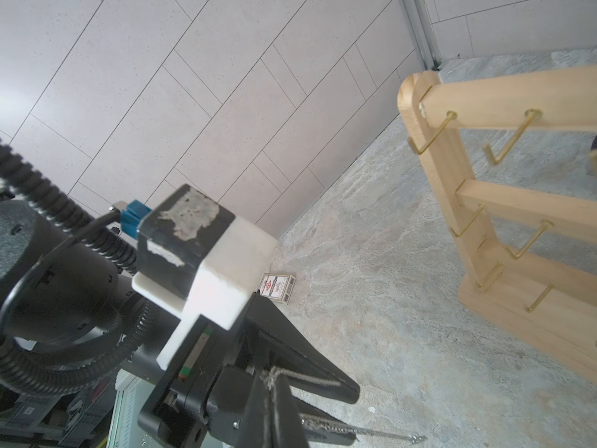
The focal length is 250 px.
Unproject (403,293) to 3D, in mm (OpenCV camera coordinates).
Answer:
(160, 102, 409)

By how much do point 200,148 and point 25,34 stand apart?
0.333 metres

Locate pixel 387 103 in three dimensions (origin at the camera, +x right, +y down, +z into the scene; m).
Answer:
(0.235, -0.301, 0.730)

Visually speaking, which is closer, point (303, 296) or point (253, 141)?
point (303, 296)

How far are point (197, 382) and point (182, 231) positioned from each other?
3.43 inches

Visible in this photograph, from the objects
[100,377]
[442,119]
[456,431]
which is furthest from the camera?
[456,431]

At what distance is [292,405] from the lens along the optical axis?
0.072 metres

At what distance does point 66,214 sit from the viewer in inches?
3.57

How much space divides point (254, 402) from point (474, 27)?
0.760 meters

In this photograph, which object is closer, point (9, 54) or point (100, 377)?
point (100, 377)

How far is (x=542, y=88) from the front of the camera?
0.141 meters

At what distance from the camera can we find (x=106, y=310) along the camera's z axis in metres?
0.150

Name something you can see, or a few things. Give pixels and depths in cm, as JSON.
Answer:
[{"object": "small card box", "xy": [278, 286], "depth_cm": 56.6}]

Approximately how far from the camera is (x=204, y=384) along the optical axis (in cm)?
12.7

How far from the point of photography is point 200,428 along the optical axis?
13.2 cm

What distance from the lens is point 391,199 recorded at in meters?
0.528

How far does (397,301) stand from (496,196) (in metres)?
0.232

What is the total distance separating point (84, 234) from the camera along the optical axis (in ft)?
0.312
